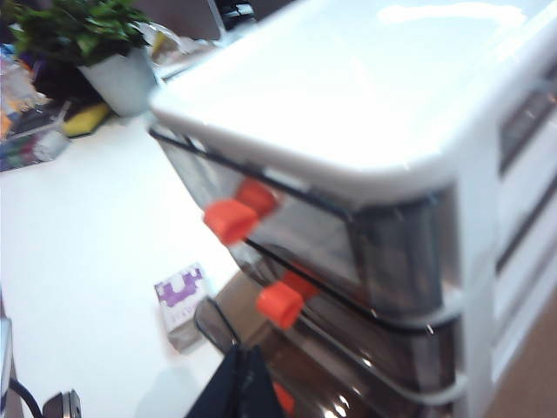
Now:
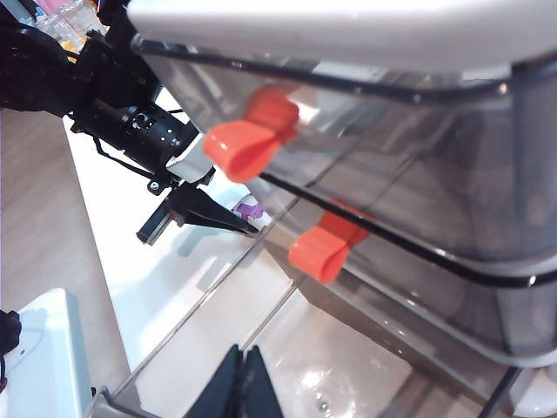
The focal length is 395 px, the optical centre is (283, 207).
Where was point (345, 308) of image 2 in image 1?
hidden
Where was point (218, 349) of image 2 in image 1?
out of view
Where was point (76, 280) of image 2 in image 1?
out of view
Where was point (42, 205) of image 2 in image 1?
out of view
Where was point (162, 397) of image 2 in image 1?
out of view
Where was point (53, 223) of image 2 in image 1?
out of view
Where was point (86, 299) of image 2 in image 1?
out of view
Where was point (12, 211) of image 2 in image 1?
out of view
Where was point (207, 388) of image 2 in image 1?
on the gripper
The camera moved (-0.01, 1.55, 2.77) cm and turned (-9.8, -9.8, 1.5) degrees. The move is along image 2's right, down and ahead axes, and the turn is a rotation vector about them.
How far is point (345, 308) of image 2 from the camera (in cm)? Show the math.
Same point in image 1: hidden, so can't triangulate
Estimated depth ~ 27.7 cm
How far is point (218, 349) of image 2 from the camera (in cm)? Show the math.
Same point in image 1: out of view, so can't triangulate
Estimated depth ~ 33.0 cm
